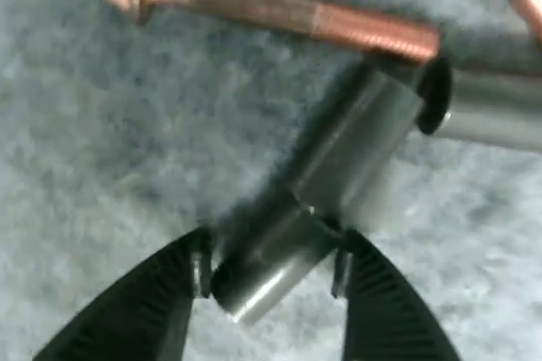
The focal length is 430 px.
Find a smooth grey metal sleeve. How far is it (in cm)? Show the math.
Location: (494, 109)
Endpoints: (479, 142), (488, 73)
Size in pixels = sqrt((488 - 479)^2 + (142 - 73)^2) = 70 px
True size ≈ 1.6 cm
Depth = focal length * true size / size in pixels = 430 * 1.6 / 70 = 9.8 cm
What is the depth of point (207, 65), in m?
0.106
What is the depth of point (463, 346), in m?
0.127
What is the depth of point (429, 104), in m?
0.103
